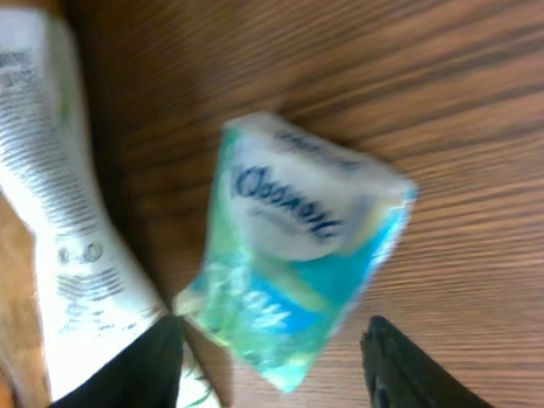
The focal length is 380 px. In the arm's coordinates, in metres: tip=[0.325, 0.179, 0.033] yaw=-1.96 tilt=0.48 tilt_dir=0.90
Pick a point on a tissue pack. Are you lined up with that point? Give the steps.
Tissue pack: pixel (298, 240)
Spot straight below the gripper: (289, 312)
Gap right in the picture ≈ 0.003 m
Gap up in the picture ≈ 0.023 m
Picture right, in the arm's axes = (cos(yaw), sin(yaw)) = (cos(-1.96), sin(-1.96)) = (-0.379, -0.925)
Picture up, in the arm's axes = (-sin(yaw), cos(yaw)) = (0.925, -0.379)
Move = gap right × picture right + gap up × picture up = 0.003 × (-0.379, -0.925) + 0.023 × (0.925, -0.379) = (0.020, -0.011) m
Goal = tip + move = (0.325, 0.179) + (0.020, -0.011) = (0.345, 0.168) m
Length of the move = √(0.020² + (-0.011)²) = 0.023 m
Lined up (within 0.02 m)? 0.023 ≥ 0.02, so no
